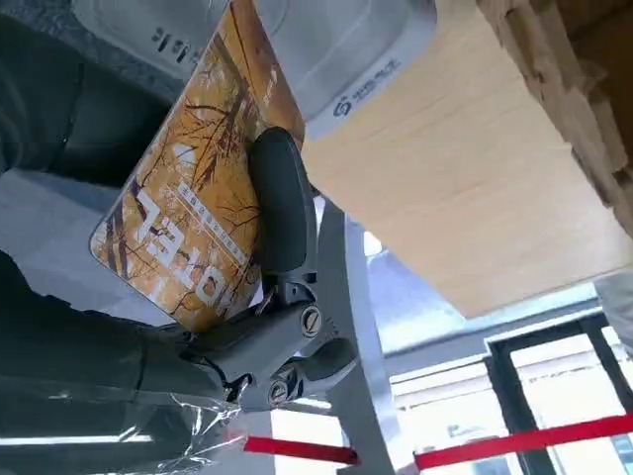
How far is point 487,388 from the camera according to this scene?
394.1cm

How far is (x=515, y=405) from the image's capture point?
376.1cm

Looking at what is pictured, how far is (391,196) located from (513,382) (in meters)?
4.10

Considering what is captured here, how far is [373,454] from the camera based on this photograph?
3.721 ft

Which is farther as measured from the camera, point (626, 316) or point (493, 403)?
point (493, 403)

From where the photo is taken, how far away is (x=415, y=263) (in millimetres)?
432

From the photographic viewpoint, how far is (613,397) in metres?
3.58

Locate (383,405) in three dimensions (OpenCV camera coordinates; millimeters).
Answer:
(195, 499, 1287)

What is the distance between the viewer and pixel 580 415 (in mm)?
3596

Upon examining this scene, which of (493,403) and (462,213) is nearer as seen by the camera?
(462,213)

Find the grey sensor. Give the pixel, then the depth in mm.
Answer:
[323,50], 168 mm

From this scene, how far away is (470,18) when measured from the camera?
20.2 cm

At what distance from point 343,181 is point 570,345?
13.902 ft

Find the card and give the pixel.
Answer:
[196,212]

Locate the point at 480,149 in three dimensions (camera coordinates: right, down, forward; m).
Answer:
(0.106, -0.057, 0.289)

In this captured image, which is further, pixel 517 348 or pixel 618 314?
pixel 517 348

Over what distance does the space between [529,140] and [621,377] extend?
13.560ft

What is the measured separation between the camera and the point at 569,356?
12.447 feet

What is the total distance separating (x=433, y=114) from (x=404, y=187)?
0.229 feet
